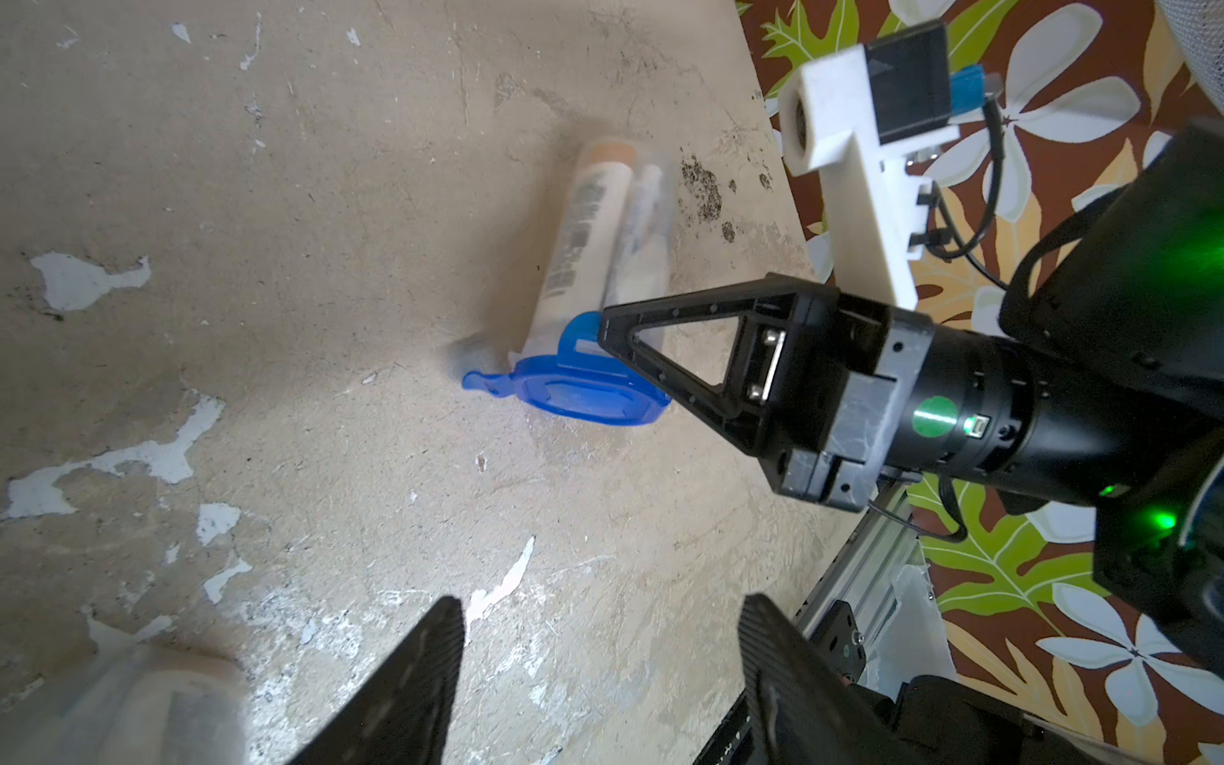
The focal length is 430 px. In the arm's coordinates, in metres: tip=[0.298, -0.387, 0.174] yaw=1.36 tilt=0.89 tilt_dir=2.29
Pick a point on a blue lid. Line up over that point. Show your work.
Blue lid: at (582, 398)
Where the gripper would land: (426, 539)
Gap right in the picture ~ 0.052 m
Gap up in the picture ~ 0.064 m
Picture right, in the arm's axes = (cos(yaw), sin(yaw)) = (cos(1.36), sin(1.36)) = (0.209, 0.978)
Picture up, in the arm's axes = (-sin(yaw), cos(yaw)) = (-0.978, 0.209)
Move = gap right * picture right + gap up * picture up = 0.052 * (0.209, 0.978) + 0.064 * (-0.978, 0.209) = (-0.052, 0.064) m
Target = tip + move = (0.298, -0.387) + (-0.052, 0.064) = (0.246, -0.323) m
Distance to move = sqrt((-0.052)**2 + 0.064**2) = 0.082 m
Lined up before moving (within 0.02 m)? 0.082 >= 0.02, so no
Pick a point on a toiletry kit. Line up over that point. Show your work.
Toiletry kit: at (582, 219)
Where the gripper would land: (426, 539)
Gap right in the picture ~ 0.055 m
Gap up in the picture ~ 0.160 m
Picture right, in the arm's axes = (cos(yaw), sin(yaw)) = (cos(1.36), sin(1.36)) = (0.209, 0.978)
Picture up, in the arm's axes = (-sin(yaw), cos(yaw)) = (-0.978, 0.209)
Move = gap right * picture right + gap up * picture up = 0.055 * (0.209, 0.978) + 0.160 * (-0.978, 0.209) = (-0.145, 0.087) m
Target = tip + move = (0.298, -0.387) + (-0.145, 0.087) = (0.153, -0.300) m
Distance to move = sqrt((-0.145)**2 + 0.087**2) = 0.169 m
Lined up before moving (within 0.02 m)? 0.169 >= 0.02, so no
